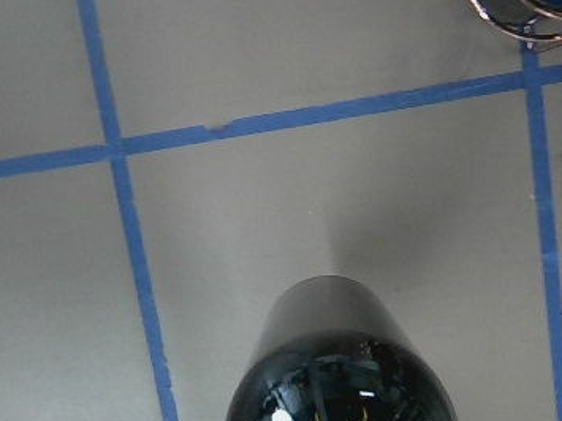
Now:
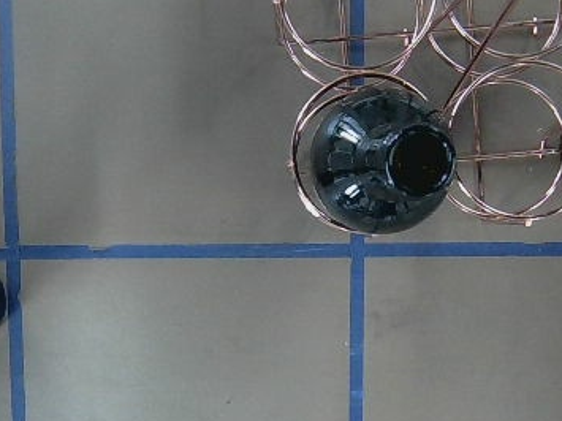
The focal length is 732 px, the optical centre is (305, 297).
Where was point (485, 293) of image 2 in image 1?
out of view
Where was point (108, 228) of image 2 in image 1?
[225, 101]
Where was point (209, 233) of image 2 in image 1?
[348, 87]
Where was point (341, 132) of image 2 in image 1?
out of view
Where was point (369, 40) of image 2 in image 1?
out of view
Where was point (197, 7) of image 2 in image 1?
out of view
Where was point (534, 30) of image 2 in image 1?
out of view
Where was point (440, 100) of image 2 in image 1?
out of view
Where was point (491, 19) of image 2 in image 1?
out of view
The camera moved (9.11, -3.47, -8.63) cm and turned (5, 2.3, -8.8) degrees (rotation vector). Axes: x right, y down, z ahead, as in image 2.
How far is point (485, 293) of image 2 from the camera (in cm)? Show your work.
In image 1: out of view, so can't triangulate
Depth ≈ 52.1 cm
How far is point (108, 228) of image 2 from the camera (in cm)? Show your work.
In image 1: (225, 101)
Lens distortion: small
Without the rotation = (225, 101) rotated by (-5, -2.3, 8.8) degrees = (223, 155)
Parallax in x = 223 - 108 = 115 px
Pixels from centre = 223 - 305 = -82 px
Depth = (focal length · move right - pixels from centre · move ahead) / parallax = (732 · 9.11 - (-82) · (-8.63)) / 115 = (6668.52 - 707.66) / 115 = 5960.86 / 115 = 51.8 cm
